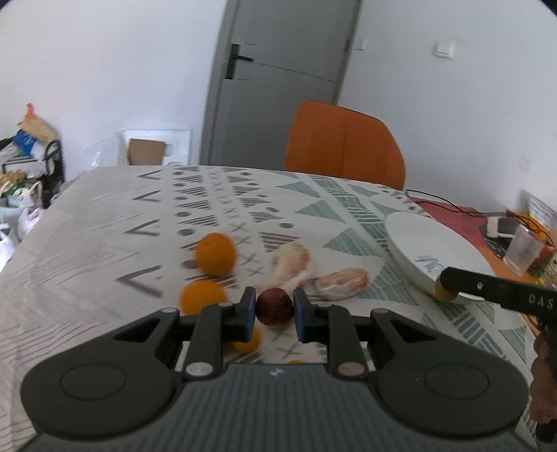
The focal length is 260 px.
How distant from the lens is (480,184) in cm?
76.1

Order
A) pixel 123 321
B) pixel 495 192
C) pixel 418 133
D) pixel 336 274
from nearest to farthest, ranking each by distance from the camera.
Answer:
pixel 123 321 → pixel 336 274 → pixel 495 192 → pixel 418 133

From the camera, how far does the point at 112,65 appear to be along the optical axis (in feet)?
3.57

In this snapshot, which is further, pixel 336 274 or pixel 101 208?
pixel 101 208

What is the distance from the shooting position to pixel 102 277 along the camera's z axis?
0.20 metres

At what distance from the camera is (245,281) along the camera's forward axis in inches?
9.88

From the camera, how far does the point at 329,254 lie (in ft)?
1.04

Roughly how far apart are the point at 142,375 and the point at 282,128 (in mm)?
1792

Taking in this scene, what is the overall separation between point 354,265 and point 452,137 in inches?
38.18

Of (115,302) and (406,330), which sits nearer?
(406,330)

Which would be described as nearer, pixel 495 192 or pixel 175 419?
pixel 175 419

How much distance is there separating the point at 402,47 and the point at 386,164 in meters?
0.85

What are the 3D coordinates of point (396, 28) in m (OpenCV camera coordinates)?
(0.692, -1.179, 1.025)

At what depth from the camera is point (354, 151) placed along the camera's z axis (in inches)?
33.47

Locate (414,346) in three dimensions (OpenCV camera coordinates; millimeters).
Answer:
(41, 34, 64)

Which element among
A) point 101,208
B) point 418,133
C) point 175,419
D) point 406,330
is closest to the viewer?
point 175,419

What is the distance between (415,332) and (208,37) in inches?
67.46

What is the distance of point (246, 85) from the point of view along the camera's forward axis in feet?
4.75

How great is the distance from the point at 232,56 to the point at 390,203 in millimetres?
1386

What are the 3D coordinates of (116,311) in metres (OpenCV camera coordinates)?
(-0.134, 0.067, 0.181)

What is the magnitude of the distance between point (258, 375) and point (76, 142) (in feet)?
6.21

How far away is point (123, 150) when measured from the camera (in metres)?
1.32

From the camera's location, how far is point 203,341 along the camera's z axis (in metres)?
0.07
